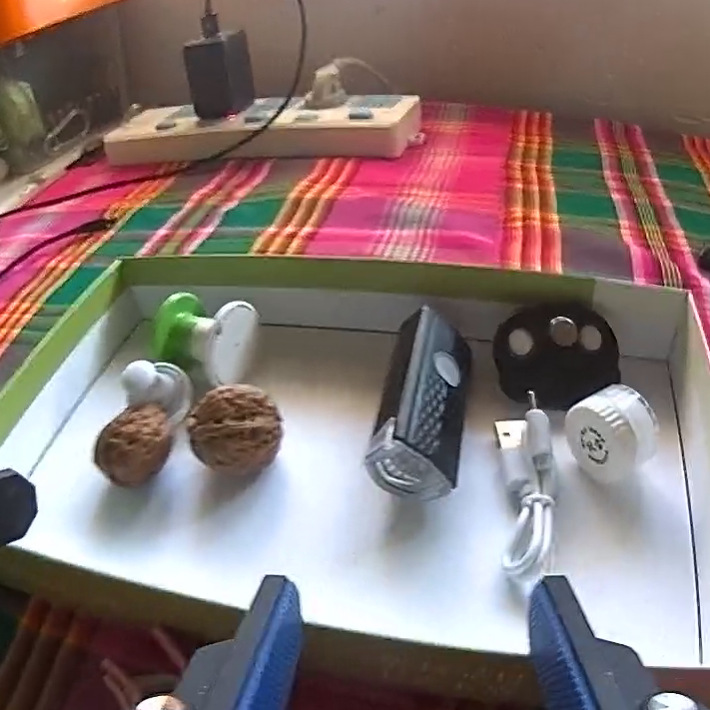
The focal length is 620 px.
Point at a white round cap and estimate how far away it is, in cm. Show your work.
Location: (610, 427)
Edges: (588, 397), (635, 467)
Apparent size = √((635 - 588)² + (467 - 397)²) = 84 px
Actual size ≈ 2.6 cm
Depth = focal length × actual size / apparent size = 620 × 2.6 / 84 = 19.2 cm
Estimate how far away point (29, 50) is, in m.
0.399
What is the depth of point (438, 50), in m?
0.471
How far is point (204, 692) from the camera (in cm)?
8.1
